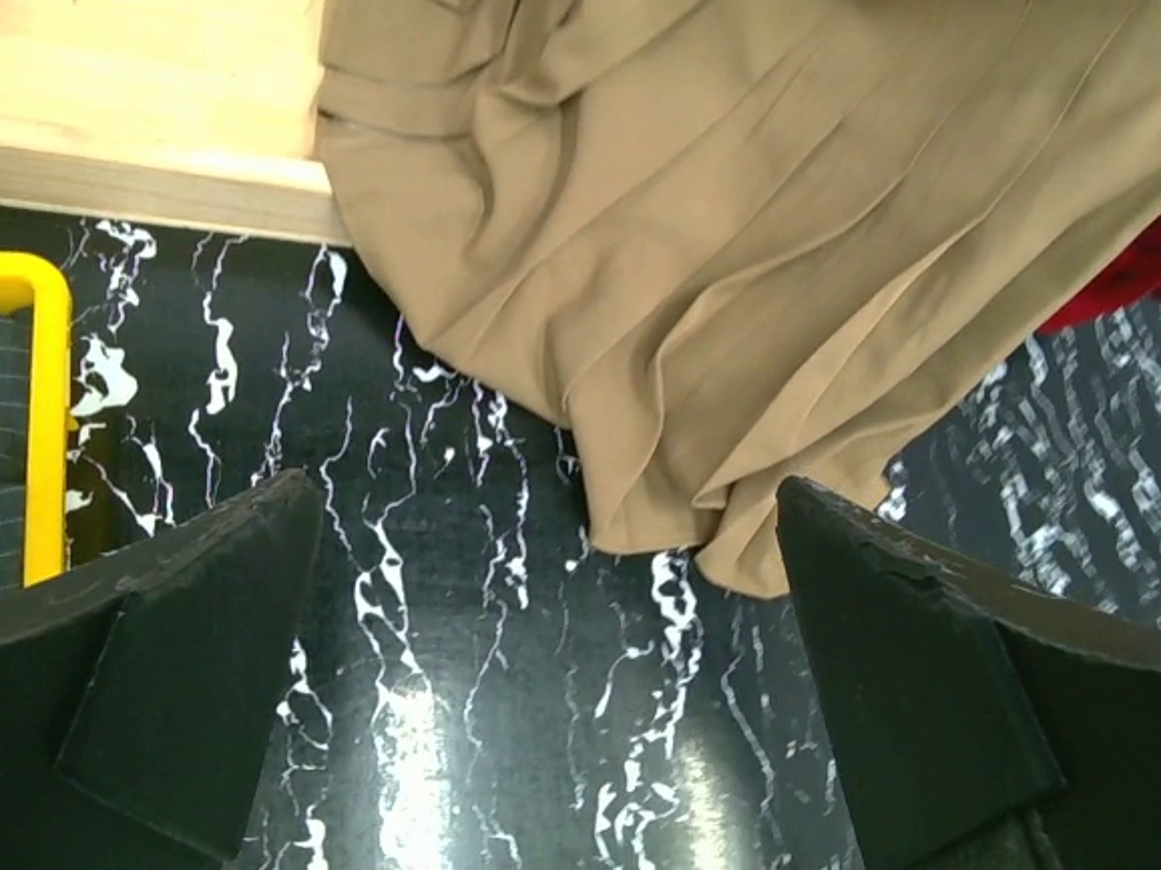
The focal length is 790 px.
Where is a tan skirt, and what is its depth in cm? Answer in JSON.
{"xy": [728, 181], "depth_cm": 42.7}
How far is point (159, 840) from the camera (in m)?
0.090
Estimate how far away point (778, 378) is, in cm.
39.9
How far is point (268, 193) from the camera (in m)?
0.400
